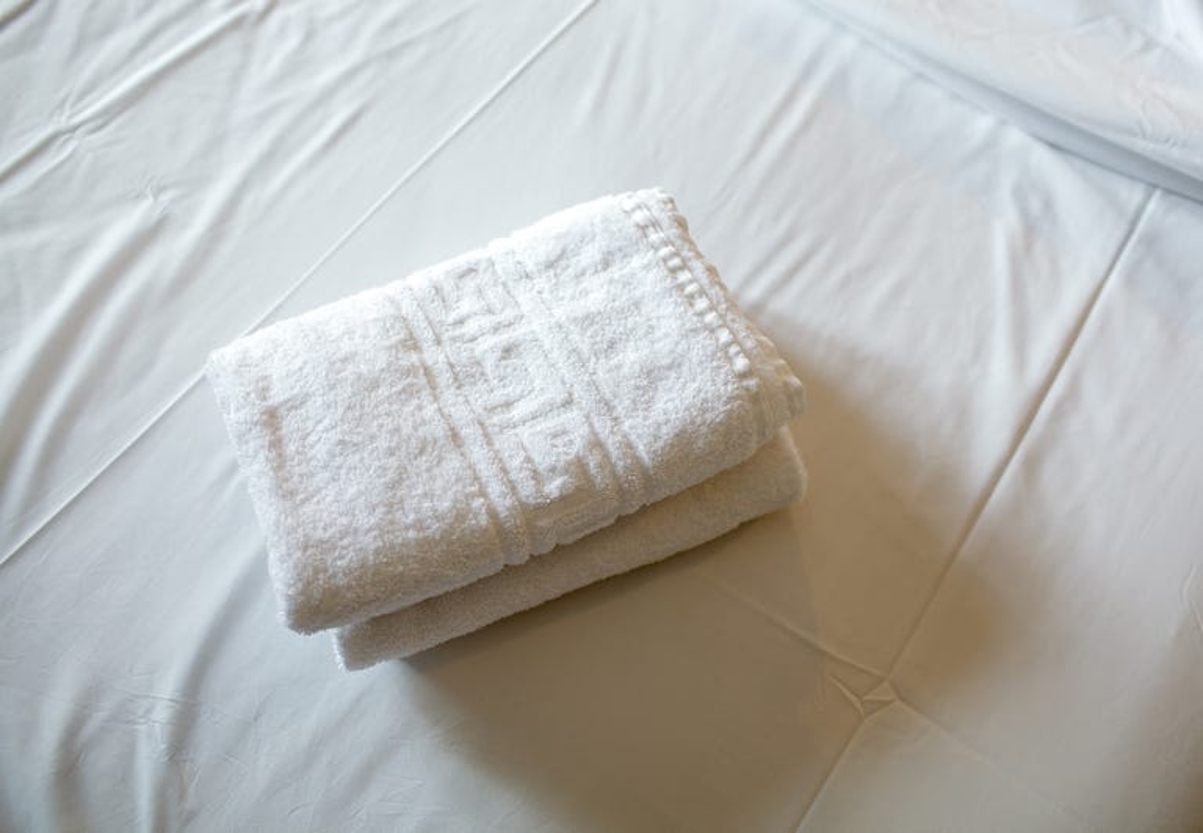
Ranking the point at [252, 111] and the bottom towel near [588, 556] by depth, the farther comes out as the point at [252, 111].
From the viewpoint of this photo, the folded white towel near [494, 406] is 26.7 inches away.
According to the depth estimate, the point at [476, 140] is 34.1 inches from the camera.
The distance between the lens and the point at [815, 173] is 33.3 inches.
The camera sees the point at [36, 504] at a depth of 29.4 inches.
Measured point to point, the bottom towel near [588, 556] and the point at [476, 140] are 12.0 inches apart.
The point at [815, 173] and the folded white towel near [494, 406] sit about 11.3 inches from each other.
